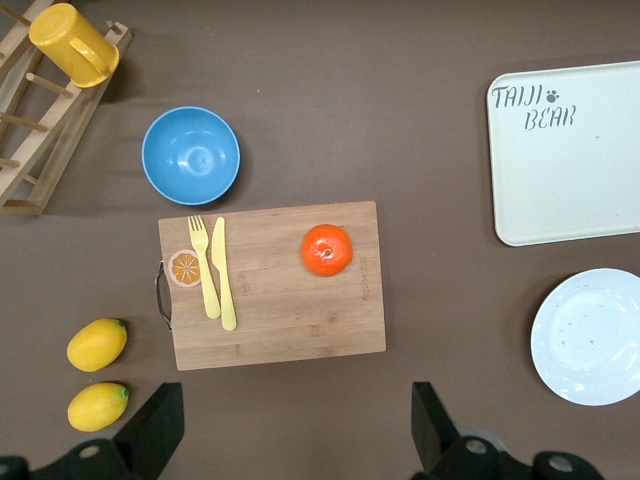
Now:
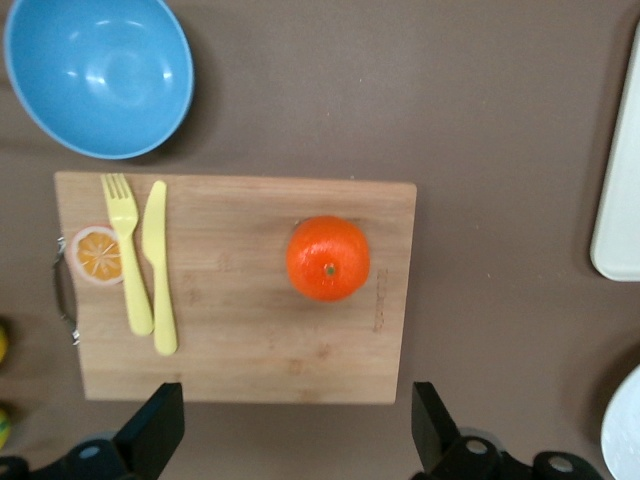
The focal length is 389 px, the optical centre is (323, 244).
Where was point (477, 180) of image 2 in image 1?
[413, 194]
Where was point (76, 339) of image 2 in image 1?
[171, 328]
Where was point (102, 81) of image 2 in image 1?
[186, 164]
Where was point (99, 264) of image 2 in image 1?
[185, 273]
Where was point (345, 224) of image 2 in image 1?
[334, 227]
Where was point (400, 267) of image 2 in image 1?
[374, 254]
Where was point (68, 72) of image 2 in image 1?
[169, 161]
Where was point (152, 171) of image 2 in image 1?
[215, 212]
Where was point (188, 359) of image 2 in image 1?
[244, 333]
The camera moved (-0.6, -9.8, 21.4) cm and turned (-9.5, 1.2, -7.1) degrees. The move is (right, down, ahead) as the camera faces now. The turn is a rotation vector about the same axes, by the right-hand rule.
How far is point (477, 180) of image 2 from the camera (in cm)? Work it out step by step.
Same point in image 1: (413, 194)
Lens distortion: small
With the camera's turn undone = (413, 194) rotated by (9.5, -1.2, 7.1) degrees = (417, 139)
Disparity in x = 417 - 477 = -60 px
Pixels from centre = 417 - 323 = 94 px
Depth = (focal length * move right - pixels from centre * move ahead) / disparity = (389 * (-0.6) - 94 * 21.4) / (-60) = (-233.4 - 2011.6) / (-60) = -2245 / (-60) = 37.4 cm
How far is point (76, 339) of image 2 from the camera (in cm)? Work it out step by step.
Same point in image 1: (171, 328)
Lens distortion: small
With the camera's turn undone = (171, 328) rotated by (9.5, -1.2, 7.1) degrees = (159, 243)
Disparity in y = 243 - 339 = -96 px
Pixels from centre = 243 - 244 = -1 px
Depth = (focal length * move down - pixels from centre * move ahead) / disparity = (389 * (-9.8) - (-1) * 21.4) / (-96) = (-3812.2 - (-21.4)) / (-96) = -3790.8 / (-96) = 39.5 cm
